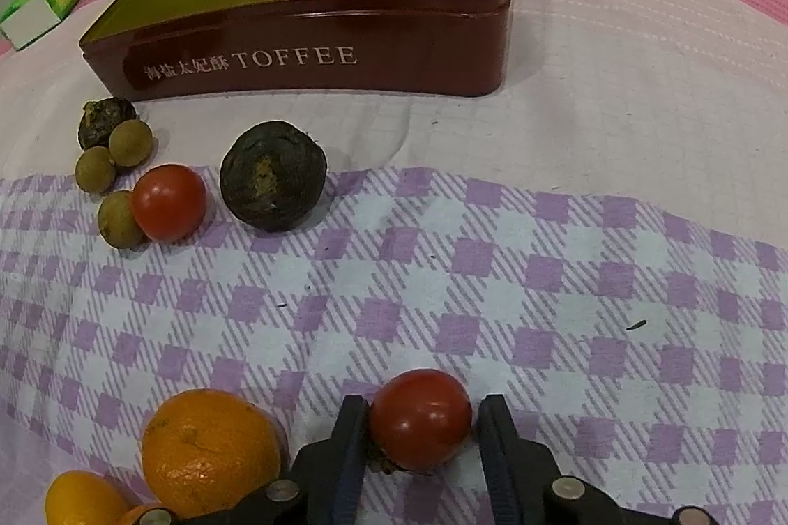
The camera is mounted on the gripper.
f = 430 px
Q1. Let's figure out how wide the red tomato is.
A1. About 0.027 m

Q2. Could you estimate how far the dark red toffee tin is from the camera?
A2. About 0.158 m

